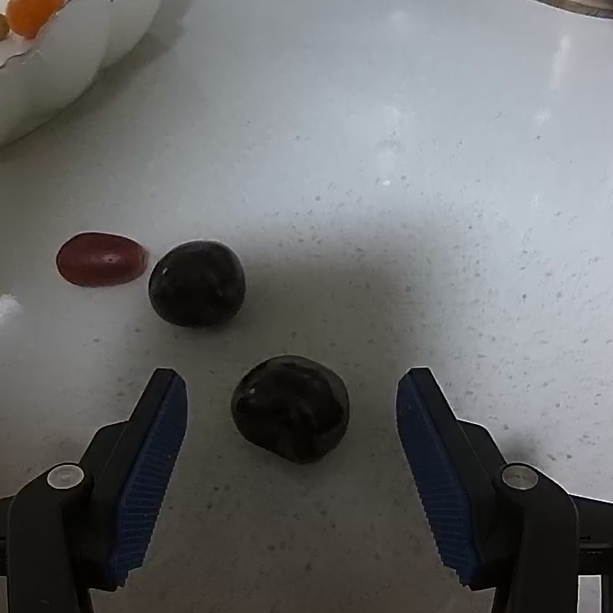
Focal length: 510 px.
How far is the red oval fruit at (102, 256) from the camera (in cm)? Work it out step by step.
Real size ≈ 1.9 cm
Edges: (102, 232), (102, 287)
Apparent size = 287 − 232 = 55 px
Distance = focal length × real size / apparent size = 510 × 1.9 / 55 = 17.6 cm
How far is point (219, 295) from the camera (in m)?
0.144
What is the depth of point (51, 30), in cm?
17.4
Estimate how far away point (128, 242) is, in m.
0.167
